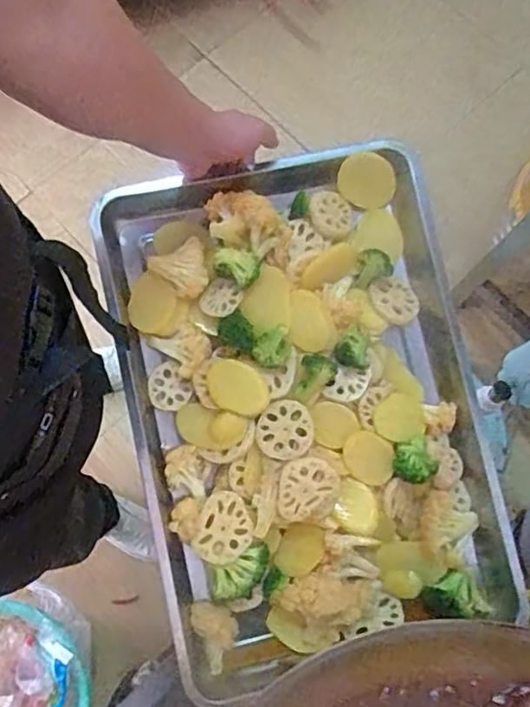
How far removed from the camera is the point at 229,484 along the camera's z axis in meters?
0.668

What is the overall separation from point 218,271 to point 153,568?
0.807 meters

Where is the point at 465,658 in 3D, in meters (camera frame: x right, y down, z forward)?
(0.184, 0.281, 0.579)

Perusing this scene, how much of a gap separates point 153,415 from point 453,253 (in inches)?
30.76

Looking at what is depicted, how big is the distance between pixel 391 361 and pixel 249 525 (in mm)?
241

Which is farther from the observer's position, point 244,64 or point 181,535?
point 244,64

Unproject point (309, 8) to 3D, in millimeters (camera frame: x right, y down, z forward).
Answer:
(89, -706, 1306)

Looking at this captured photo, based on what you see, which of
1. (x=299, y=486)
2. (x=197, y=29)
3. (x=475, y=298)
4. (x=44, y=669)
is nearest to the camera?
(x=299, y=486)

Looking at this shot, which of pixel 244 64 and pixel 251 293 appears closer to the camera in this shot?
pixel 251 293

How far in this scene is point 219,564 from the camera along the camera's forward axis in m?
0.657

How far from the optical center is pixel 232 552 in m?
0.660

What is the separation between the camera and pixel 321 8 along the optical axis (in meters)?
1.287

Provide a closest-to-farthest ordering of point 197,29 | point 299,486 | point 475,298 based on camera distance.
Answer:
point 299,486, point 475,298, point 197,29

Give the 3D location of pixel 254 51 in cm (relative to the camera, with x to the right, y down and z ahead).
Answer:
(-2.6, -66.6, 139.7)

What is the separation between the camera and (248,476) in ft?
2.201

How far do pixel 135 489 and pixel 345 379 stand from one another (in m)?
0.719

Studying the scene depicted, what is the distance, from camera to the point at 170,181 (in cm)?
66.9

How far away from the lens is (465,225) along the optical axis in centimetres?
121.9

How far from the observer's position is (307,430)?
2.181ft

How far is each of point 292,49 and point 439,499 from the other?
1068mm

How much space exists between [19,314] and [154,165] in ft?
1.042

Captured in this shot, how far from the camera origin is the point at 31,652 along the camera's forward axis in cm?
96.5
